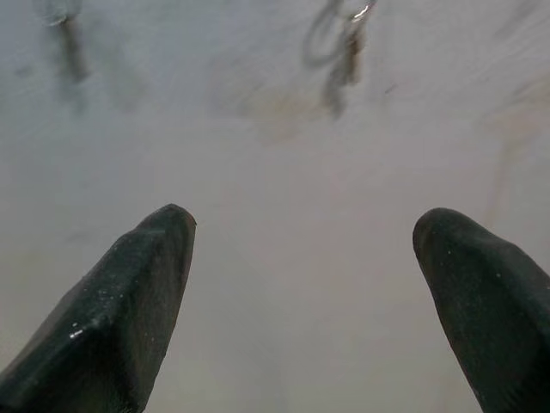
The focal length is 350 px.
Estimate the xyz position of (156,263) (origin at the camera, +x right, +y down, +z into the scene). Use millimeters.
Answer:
(-25, 13, 73)

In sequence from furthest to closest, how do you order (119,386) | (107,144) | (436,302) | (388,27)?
(107,144), (388,27), (436,302), (119,386)

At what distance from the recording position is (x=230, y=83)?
29.0cm

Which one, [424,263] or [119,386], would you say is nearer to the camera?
[119,386]

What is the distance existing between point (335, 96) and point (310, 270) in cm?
18.7

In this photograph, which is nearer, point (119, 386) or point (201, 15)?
point (119, 386)

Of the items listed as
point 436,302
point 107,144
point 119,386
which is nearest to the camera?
point 119,386

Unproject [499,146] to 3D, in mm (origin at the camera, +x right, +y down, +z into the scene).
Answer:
(200, -47, 309)

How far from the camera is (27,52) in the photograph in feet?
0.911

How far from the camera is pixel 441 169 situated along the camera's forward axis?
320 mm

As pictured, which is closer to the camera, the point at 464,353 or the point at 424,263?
the point at 464,353

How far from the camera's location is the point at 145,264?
69 millimetres

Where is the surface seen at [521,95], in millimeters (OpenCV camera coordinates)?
(203, -86, 287)

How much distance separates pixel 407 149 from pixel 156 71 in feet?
0.738

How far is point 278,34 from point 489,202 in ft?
0.827

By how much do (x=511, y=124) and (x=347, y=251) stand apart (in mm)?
188

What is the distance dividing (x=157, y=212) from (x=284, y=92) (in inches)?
8.70

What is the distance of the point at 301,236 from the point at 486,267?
0.292 m

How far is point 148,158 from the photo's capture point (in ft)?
1.058

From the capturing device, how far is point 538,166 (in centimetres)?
31.7

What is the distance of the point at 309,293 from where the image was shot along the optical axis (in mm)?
397

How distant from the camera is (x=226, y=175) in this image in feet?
1.082

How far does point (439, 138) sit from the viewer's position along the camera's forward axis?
306mm
